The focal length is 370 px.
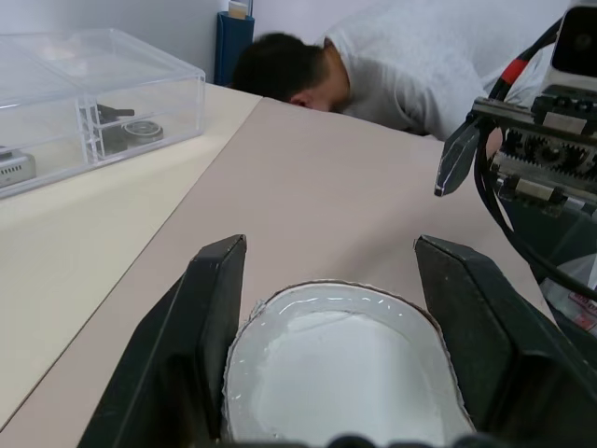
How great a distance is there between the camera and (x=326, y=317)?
3.36 inches

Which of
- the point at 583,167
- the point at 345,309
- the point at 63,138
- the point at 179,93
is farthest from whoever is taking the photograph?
the point at 179,93

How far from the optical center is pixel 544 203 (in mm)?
201

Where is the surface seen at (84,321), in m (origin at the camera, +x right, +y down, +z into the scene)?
(-0.156, 0.070, 0.267)

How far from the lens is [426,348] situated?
3.10 inches

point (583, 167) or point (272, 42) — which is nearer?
point (583, 167)

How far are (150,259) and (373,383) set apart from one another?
0.288m

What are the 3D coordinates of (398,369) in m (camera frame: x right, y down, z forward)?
(0.021, 0.031, 0.078)

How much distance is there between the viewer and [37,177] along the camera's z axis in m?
0.370

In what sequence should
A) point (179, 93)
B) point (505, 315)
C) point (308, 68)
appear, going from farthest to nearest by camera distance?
point (308, 68)
point (179, 93)
point (505, 315)

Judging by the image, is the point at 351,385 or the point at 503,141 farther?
the point at 503,141

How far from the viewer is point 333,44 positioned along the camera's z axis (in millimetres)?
823

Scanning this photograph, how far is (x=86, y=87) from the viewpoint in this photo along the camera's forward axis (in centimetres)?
37.3

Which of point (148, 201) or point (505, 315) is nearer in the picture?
point (505, 315)

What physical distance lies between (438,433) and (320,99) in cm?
80.1

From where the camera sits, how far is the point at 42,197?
1.197 feet

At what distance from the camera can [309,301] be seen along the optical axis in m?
0.086

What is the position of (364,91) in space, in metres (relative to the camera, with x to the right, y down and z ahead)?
(0.148, -0.304, 0.826)

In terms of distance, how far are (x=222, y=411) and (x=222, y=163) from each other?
43.1 centimetres

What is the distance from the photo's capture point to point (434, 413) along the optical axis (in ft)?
0.231

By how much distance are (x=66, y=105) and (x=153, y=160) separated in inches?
4.34

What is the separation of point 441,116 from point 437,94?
4.5cm

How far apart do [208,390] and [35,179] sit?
0.402m
